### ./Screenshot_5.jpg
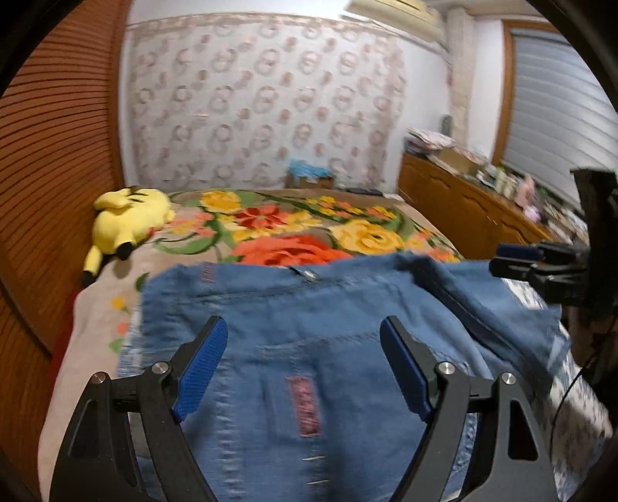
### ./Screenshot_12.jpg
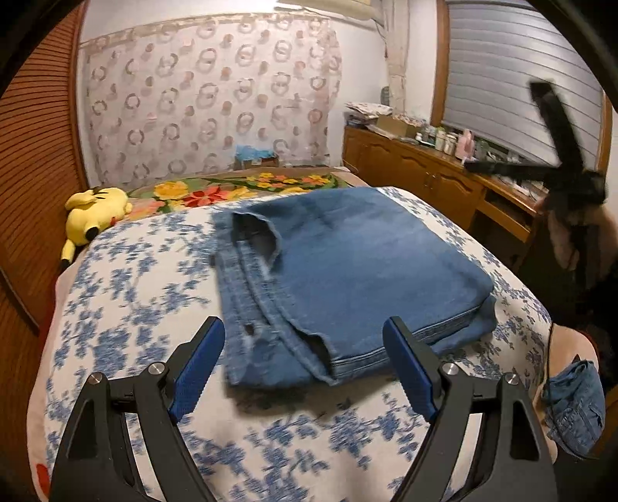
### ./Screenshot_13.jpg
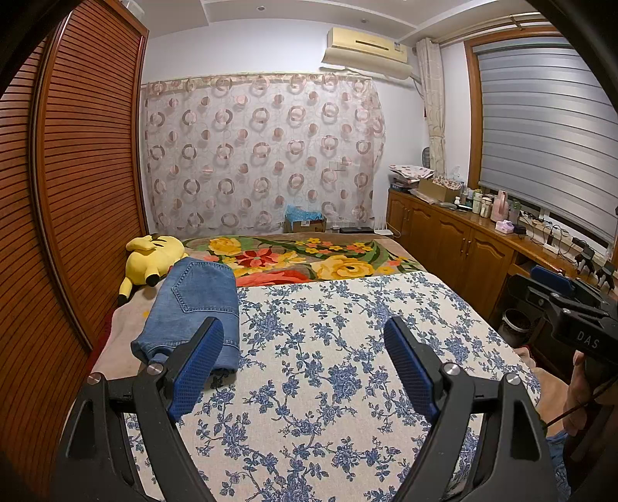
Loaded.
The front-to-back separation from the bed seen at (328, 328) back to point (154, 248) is 0.510 metres.
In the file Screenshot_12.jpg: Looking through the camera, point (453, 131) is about 1.404 metres away.
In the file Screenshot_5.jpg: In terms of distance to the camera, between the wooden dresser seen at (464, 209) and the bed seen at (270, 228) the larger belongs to the wooden dresser.
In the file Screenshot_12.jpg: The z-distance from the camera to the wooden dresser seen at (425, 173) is 1.337 metres.
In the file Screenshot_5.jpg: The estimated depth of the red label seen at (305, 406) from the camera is 0.150 metres.
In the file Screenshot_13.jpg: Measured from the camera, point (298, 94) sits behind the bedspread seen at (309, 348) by 1.336 metres.
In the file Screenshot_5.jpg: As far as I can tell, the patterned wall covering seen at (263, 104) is 1.466 metres from the camera.
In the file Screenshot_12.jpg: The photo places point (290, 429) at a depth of 0.142 metres.
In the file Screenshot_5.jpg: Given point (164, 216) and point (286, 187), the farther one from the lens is point (286, 187).
